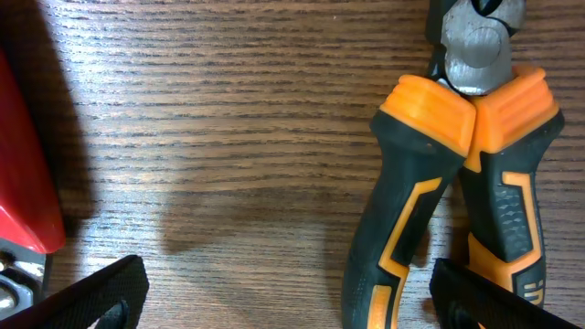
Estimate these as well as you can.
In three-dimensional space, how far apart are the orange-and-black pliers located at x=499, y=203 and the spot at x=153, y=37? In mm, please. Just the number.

99

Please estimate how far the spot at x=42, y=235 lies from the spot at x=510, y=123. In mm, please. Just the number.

128

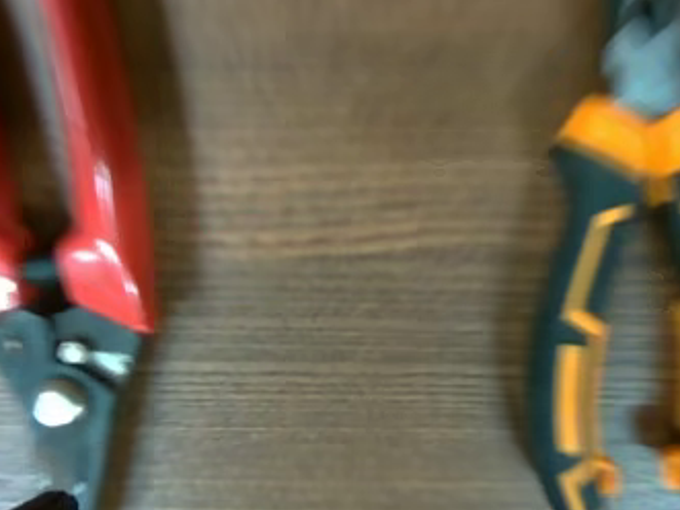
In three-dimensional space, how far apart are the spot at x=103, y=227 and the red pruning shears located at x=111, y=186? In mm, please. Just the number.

9

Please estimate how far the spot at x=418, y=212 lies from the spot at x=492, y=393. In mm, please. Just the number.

52

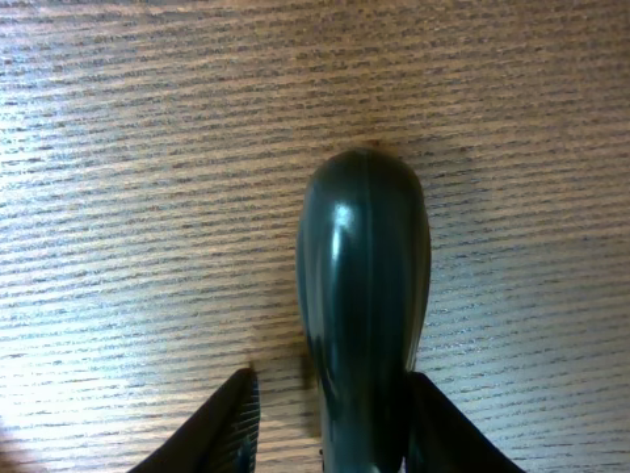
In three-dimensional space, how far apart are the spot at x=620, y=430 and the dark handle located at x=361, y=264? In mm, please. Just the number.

90

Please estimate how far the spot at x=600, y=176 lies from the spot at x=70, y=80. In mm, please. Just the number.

100

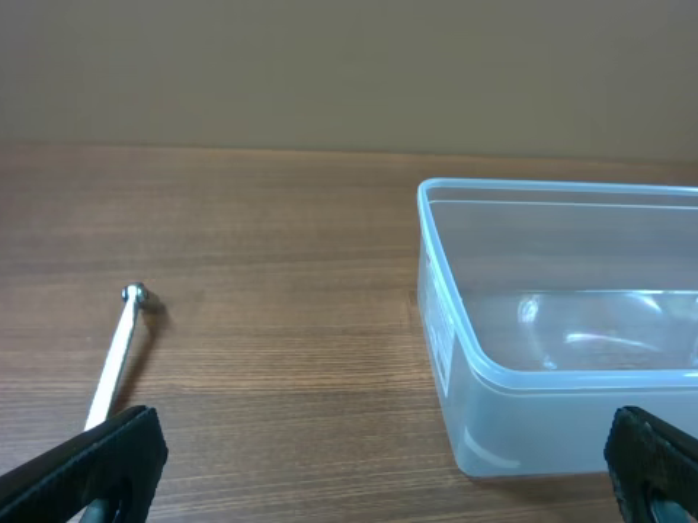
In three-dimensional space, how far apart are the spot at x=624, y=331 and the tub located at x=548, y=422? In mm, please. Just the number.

186

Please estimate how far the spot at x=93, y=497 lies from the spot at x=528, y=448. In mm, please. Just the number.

207

